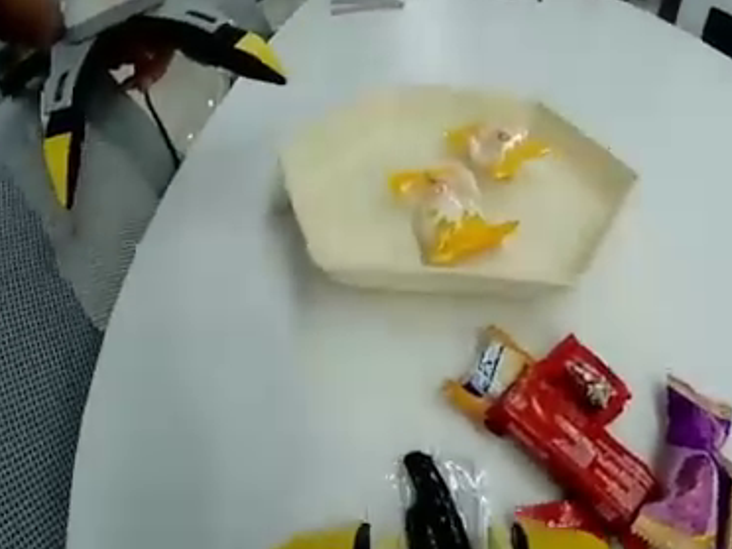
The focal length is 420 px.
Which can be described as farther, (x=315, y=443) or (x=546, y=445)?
(x=315, y=443)

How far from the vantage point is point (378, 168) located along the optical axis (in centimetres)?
27.9

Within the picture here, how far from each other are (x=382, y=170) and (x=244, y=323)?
13.9 centimetres

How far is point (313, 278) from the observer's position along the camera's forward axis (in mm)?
222

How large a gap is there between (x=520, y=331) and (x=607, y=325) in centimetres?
4.7

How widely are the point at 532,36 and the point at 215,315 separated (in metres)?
0.630

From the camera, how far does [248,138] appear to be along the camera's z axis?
0.350 metres

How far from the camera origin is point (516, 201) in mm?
243

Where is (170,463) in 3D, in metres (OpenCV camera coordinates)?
(-0.093, 0.079, 0.159)

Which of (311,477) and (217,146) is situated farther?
(217,146)

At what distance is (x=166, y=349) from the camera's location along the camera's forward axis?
0.203 meters

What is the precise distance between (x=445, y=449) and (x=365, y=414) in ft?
0.121

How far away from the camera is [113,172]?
30.3cm

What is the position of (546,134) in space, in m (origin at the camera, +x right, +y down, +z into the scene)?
(0.127, -0.109, 0.276)

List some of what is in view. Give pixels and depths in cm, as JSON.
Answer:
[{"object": "cream hexagonal tray", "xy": [412, 270], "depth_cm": 17.6}, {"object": "white table", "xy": [235, 416], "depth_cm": 17.2}, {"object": "dark wrapped snack", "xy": [435, 522], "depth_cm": 12.7}]

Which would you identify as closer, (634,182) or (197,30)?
(634,182)

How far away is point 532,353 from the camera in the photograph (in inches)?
6.89

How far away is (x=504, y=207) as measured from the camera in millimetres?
240
